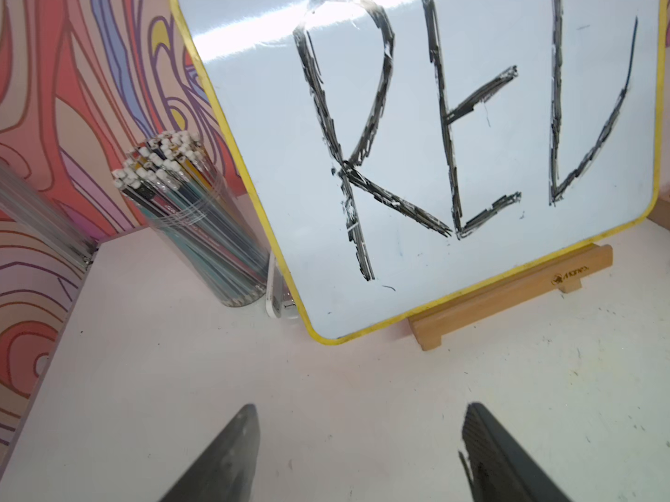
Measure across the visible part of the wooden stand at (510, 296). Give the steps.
Real span: about 18.7 cm
Endpoints: (415, 335), (612, 255)
Apparent span = sqrt((612 - 415)^2 + (335 - 255)^2) = 213 px
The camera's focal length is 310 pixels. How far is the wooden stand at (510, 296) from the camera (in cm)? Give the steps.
Depth = focal length * real span / apparent span = 310 * 18.7 / 213 = 27.2 cm
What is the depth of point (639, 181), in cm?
28.3
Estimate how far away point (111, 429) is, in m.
0.322
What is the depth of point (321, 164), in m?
0.229
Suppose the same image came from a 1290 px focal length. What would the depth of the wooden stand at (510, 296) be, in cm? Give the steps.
Depth = focal length * real span / apparent span = 1290 * 18.7 / 213 = 113.3 cm
